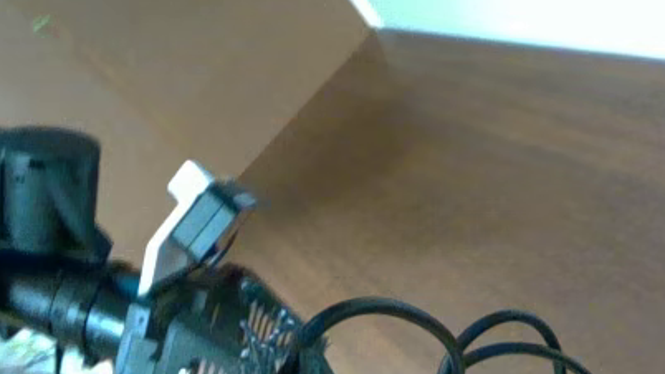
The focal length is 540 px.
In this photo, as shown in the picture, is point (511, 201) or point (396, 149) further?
point (396, 149)

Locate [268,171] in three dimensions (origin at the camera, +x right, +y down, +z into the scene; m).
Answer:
(-0.116, -0.029, 0.960)

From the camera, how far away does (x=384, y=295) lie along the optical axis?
62.7cm

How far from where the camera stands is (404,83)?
0.884 metres

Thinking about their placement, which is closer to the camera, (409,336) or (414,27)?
(409,336)

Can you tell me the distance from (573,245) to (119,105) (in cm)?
69.6

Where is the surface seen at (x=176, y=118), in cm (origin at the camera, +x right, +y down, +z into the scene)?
(-27.4, -12.0, 91.9)

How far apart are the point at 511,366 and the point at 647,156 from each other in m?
0.248

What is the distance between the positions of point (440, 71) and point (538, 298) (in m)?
0.435

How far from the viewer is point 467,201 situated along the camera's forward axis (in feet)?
2.123

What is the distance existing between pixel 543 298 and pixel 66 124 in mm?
725

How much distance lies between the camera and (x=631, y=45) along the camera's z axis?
628mm

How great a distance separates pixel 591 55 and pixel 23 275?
66.0 cm

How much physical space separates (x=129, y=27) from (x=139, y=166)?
0.234m

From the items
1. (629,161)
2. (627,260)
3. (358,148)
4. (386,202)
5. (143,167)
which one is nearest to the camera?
(627,260)

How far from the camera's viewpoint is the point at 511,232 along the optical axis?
58.3 centimetres

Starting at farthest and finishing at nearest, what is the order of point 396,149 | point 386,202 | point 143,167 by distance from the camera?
point 143,167
point 396,149
point 386,202

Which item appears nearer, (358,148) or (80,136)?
(80,136)

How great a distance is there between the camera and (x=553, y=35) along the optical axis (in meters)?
0.710

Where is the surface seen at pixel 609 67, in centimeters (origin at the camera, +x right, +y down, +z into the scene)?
(32.5, -14.2, 65.2)

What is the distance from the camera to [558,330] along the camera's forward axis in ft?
1.613

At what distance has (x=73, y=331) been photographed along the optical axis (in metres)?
0.300

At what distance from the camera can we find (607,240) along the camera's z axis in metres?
0.517
